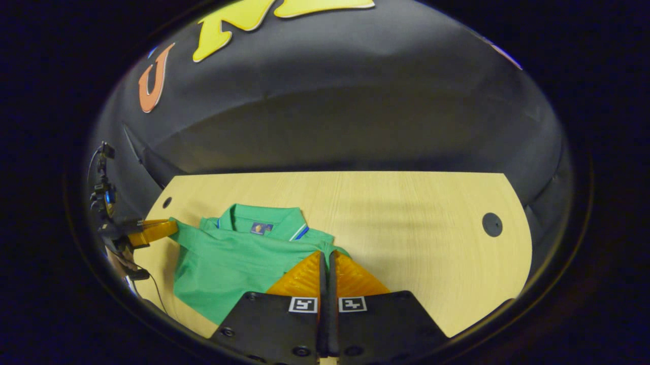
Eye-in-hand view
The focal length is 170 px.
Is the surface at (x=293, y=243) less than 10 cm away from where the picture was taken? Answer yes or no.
no
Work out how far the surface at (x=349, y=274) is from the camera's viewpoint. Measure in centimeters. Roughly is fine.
The camera is 10 cm from the surface at (x=349, y=274).
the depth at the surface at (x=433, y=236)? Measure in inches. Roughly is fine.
7 in from the camera.
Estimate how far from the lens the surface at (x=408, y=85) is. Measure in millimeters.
It's 170 mm away.
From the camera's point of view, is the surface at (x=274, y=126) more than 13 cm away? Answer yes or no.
yes
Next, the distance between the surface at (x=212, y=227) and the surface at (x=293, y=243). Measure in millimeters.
181 mm
